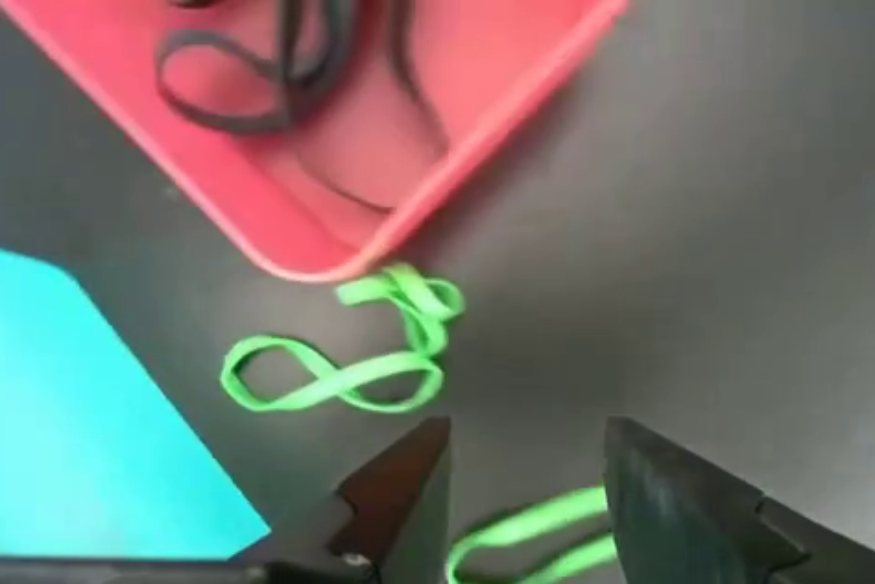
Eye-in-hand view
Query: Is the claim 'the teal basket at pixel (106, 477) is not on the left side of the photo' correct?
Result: No
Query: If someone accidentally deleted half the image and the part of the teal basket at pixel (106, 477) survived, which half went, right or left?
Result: Right
